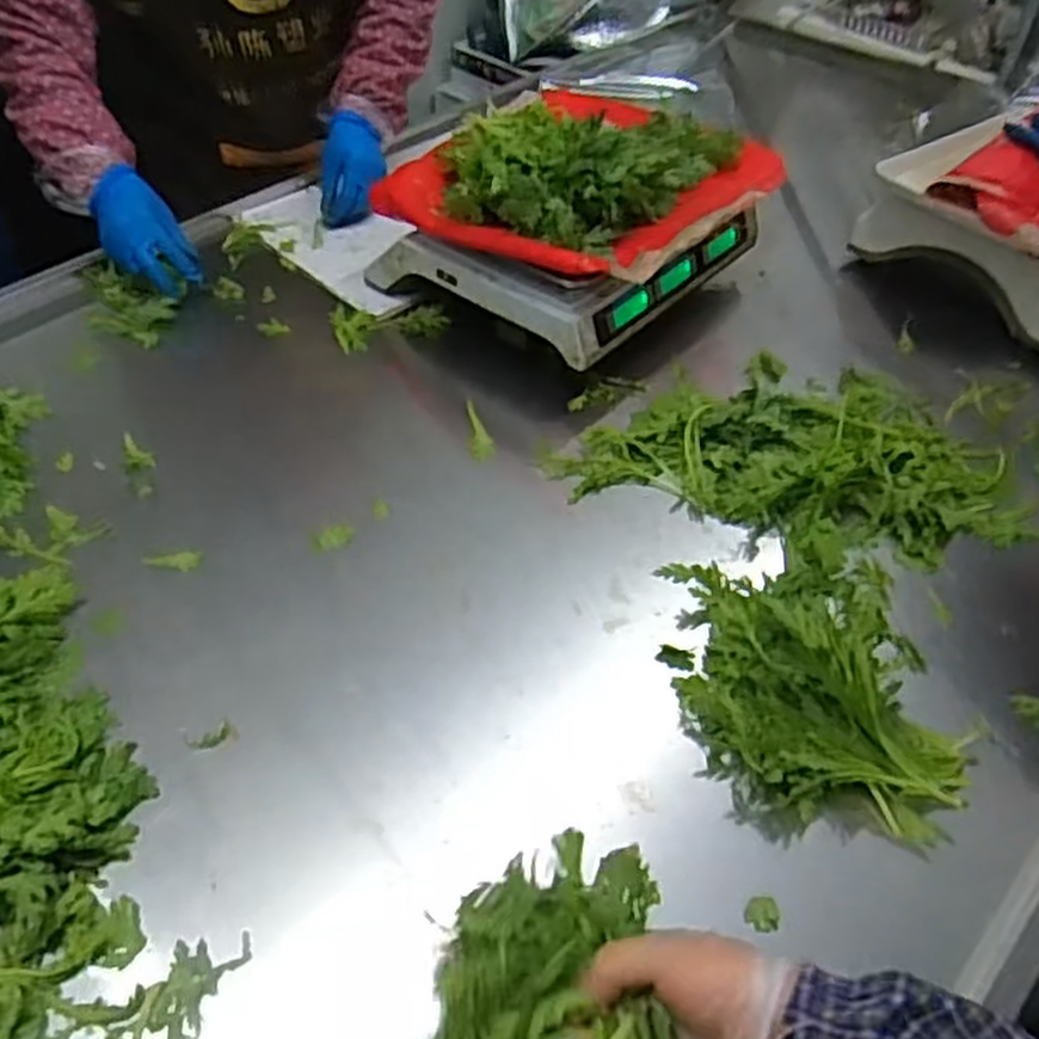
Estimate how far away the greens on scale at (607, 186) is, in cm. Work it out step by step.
Edges: (441, 147), (727, 167)
True size: about 29.4 cm
Size in pixels = sqrt((727 - 441)^2 + (167 - 147)^2) = 287 px
Focal length: about 900 px
Depth = focal length * true size / size in pixels = 900 * 29.4 / 287 = 92.2 cm
